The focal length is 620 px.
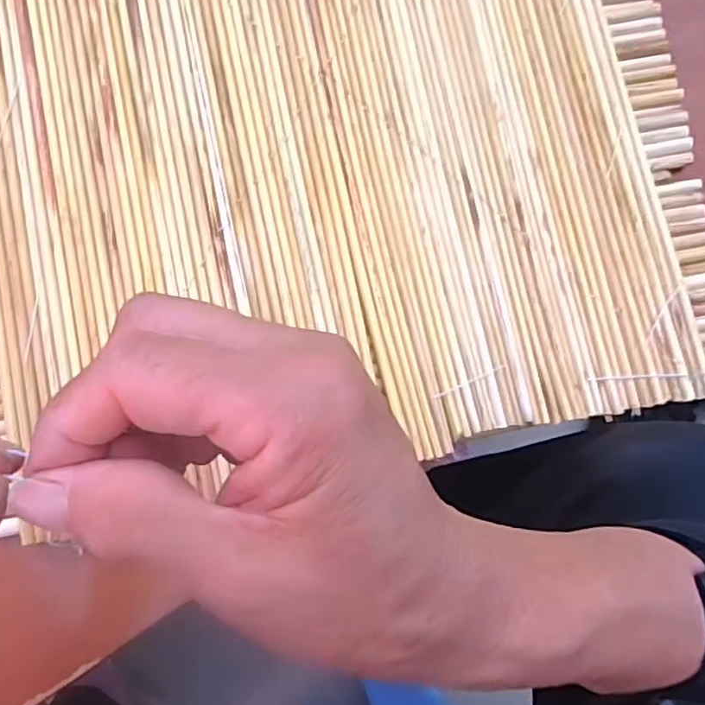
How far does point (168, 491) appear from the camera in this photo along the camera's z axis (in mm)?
137

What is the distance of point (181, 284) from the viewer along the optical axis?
0.363 m

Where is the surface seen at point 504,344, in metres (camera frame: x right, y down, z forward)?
(0.087, -0.004, 0.393)

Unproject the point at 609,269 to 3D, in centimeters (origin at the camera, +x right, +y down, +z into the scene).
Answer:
(15.4, -5.1, 41.4)

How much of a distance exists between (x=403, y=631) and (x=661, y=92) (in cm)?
43.2

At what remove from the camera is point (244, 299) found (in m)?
0.370

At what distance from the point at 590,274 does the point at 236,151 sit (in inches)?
9.17

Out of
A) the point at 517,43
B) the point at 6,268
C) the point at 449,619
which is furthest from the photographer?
the point at 517,43

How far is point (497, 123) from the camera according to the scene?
0.419 m

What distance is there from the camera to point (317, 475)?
13.5cm

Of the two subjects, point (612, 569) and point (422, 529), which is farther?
point (612, 569)

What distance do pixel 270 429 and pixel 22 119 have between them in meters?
0.334

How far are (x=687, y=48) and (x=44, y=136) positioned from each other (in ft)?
1.455

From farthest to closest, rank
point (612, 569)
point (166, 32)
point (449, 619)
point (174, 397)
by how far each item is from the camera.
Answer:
1. point (166, 32)
2. point (612, 569)
3. point (449, 619)
4. point (174, 397)

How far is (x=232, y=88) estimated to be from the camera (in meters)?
0.390

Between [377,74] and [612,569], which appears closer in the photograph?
[612,569]

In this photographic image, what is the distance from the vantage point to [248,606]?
0.139 metres

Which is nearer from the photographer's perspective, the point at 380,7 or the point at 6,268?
the point at 6,268

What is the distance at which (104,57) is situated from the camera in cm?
37.7

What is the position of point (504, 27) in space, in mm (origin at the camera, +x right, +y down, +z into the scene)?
(95, -214, 431)

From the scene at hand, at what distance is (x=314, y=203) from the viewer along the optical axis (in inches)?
15.26

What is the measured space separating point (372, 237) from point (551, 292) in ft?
0.378

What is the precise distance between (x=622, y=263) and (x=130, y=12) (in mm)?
349
